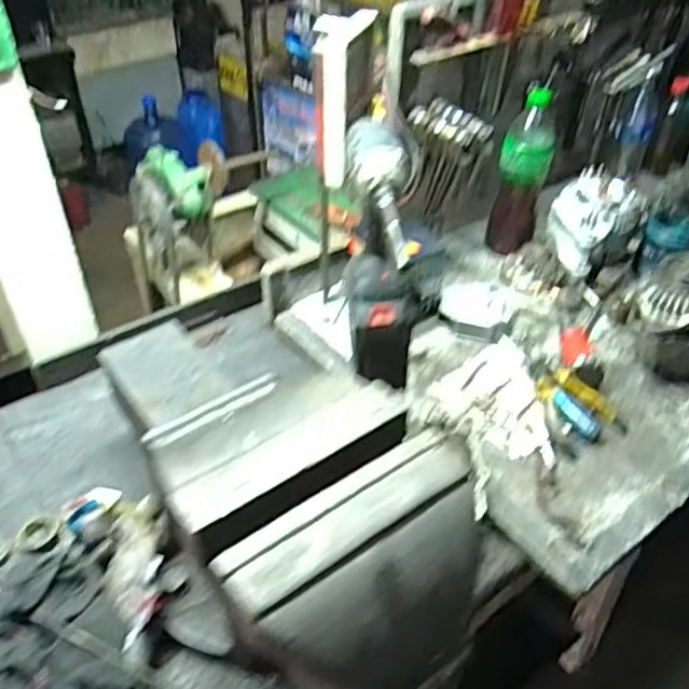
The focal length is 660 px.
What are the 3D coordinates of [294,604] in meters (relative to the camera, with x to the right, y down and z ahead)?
(-0.032, 0.168, 0.425)

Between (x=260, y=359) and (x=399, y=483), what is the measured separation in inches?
21.48

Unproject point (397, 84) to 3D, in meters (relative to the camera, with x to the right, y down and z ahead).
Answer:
(0.075, -0.368, 0.940)

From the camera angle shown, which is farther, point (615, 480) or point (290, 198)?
point (290, 198)

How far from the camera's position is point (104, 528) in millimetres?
700

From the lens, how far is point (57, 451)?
868 millimetres

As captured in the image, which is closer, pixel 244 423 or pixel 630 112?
pixel 244 423

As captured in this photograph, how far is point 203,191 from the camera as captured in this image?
1.193 m

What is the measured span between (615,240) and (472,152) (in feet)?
0.927

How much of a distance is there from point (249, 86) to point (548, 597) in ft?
5.591

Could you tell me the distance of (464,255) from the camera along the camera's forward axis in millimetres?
1168

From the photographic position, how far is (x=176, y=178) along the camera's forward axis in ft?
3.807

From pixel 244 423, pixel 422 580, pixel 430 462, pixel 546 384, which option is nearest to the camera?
pixel 422 580

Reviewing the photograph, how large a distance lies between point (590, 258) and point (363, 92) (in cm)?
45.5

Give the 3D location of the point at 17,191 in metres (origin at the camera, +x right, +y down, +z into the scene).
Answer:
(-0.453, -0.212, 0.915)

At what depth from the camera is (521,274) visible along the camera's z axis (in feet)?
3.620

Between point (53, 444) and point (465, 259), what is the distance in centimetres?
71.9

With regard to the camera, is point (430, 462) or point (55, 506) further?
point (55, 506)

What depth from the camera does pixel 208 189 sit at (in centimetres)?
122.9

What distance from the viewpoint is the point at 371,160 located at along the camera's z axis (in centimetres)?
71.6

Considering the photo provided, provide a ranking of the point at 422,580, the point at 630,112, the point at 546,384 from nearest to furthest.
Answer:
1. the point at 422,580
2. the point at 546,384
3. the point at 630,112

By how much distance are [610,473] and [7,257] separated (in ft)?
2.837

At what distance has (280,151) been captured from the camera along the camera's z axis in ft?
6.885
